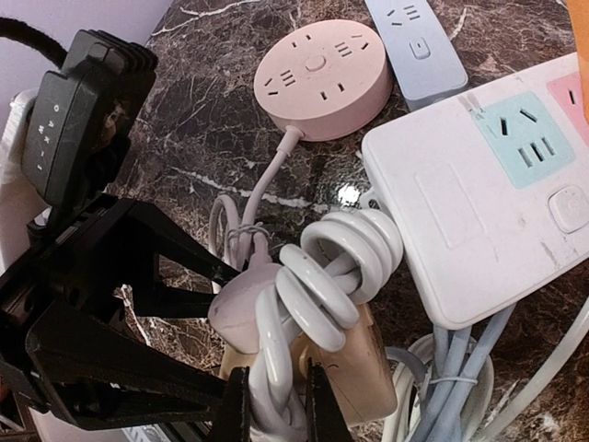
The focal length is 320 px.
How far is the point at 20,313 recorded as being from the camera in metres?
0.081

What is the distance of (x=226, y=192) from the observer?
0.268m

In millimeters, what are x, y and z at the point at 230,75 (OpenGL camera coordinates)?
(-58, 151, -301)

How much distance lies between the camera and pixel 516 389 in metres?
0.130

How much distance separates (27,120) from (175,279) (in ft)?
0.764

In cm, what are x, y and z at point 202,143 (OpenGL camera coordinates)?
(-8.2, 7.8, -29.9)

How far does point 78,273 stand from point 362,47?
0.213 metres

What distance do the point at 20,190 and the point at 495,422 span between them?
0.256 meters

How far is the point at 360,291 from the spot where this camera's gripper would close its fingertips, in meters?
0.038

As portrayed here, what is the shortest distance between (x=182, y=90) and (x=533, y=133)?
0.355 meters

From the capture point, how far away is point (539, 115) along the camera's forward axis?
8.8cm

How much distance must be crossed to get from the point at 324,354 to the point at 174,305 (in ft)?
0.319

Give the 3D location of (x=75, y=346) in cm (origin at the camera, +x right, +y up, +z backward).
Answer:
(-6.4, -3.8, -7.6)

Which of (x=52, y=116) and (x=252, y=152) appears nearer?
(x=52, y=116)

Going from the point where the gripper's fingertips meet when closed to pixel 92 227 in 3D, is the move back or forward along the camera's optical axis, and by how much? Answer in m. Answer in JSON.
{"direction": "forward", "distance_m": 0.028}

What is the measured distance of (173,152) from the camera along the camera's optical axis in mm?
323

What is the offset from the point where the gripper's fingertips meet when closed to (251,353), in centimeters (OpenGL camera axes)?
(-1.2, 0.6, -1.0)

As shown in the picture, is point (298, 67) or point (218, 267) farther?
point (298, 67)

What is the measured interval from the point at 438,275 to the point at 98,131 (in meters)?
0.111

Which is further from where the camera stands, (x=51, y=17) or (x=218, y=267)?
(x=51, y=17)

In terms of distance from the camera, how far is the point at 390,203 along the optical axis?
10.5 cm

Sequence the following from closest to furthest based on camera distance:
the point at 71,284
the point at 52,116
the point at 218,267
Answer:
1. the point at 52,116
2. the point at 71,284
3. the point at 218,267

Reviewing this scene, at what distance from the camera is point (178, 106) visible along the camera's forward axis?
1.108ft

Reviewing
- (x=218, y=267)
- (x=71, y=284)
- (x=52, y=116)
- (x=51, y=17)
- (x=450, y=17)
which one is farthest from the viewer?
(x=51, y=17)

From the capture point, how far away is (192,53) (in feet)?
1.152

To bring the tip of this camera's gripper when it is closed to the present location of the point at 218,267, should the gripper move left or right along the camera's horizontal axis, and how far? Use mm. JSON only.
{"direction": "left", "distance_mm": 33}

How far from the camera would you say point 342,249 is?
4.06 inches
